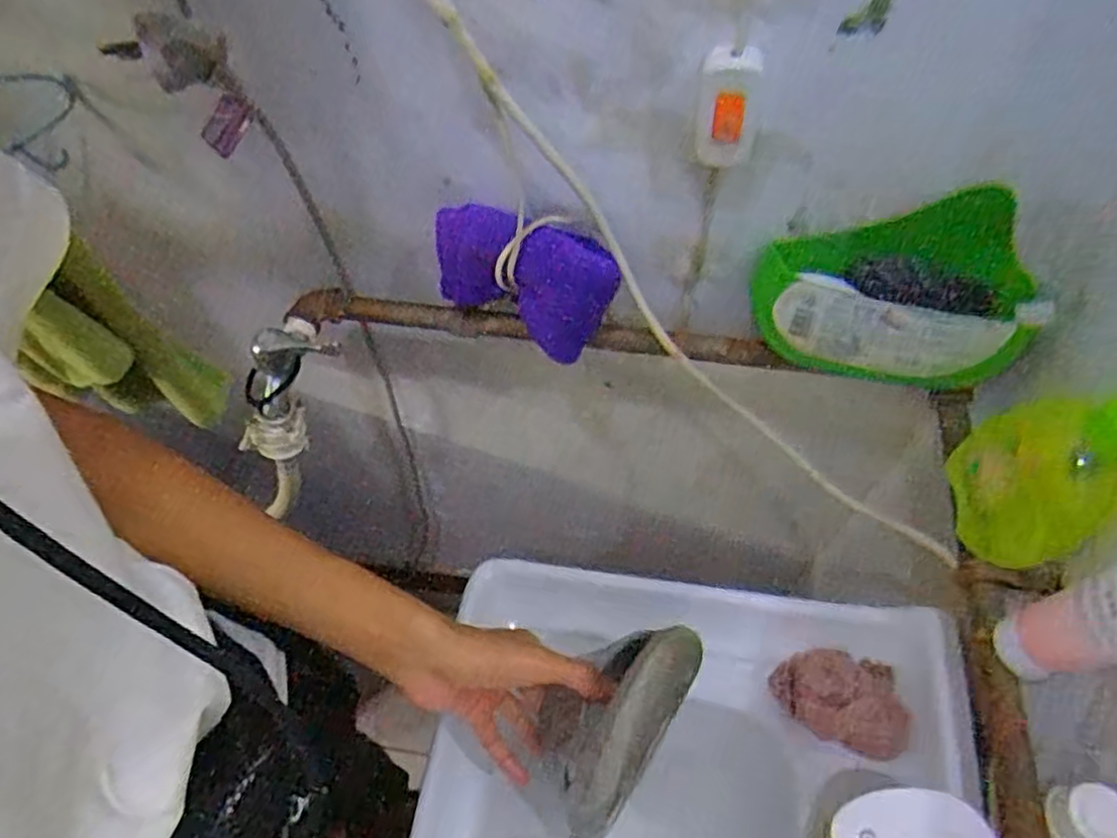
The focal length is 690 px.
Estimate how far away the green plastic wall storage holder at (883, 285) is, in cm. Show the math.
Edge pixels: (765, 344), (1028, 270)
True span ≈ 19.0 cm
Span in the image = √((1028 − 765)² + (344 − 270)²) = 273 px
Distance from the camera = focal length × true span ÷ span in the image = 690 × 19.0 ÷ 273 = 48.0 cm
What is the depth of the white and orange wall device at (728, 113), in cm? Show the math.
Edge pixels: (730, 44), (713, 168)
True span ≈ 7.4 cm
Span in the image = √((730 − 713)² + (168 − 44)²) = 125 px
Distance from the camera = focal length × true span ÷ span in the image = 690 × 7.4 ÷ 125 = 40.8 cm
